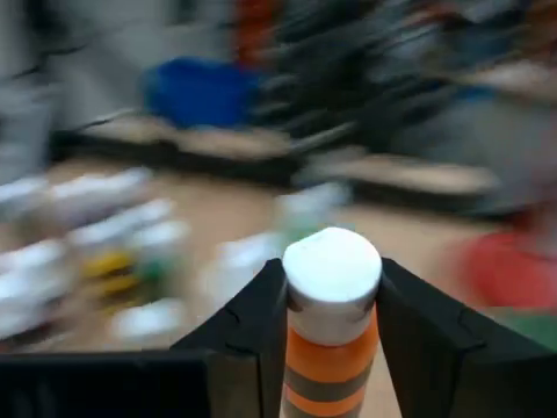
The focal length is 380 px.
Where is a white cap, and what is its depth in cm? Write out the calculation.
Pixel: (332, 265)
Endpoints: (331, 228), (331, 345)
Apparent span = 345 - 228 = 117 px
True span ≈ 3.1 cm
Distance = focal length * true span / apparent span = 380 * 3.1 / 117 = 10.1 cm
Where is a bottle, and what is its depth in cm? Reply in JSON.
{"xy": [157, 243], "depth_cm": 33.5}
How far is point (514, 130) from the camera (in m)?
3.411
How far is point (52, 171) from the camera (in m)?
0.544
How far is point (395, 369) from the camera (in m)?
0.085
